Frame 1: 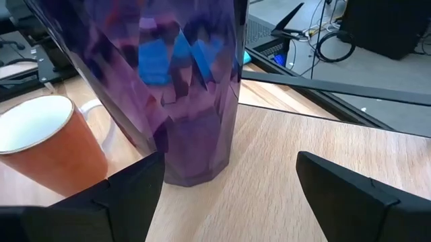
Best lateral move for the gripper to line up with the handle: left.
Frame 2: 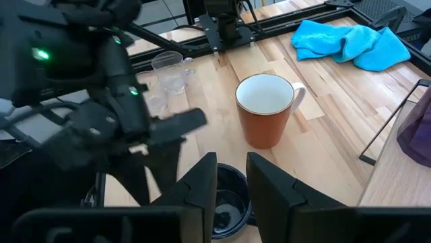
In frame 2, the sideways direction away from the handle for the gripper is left.
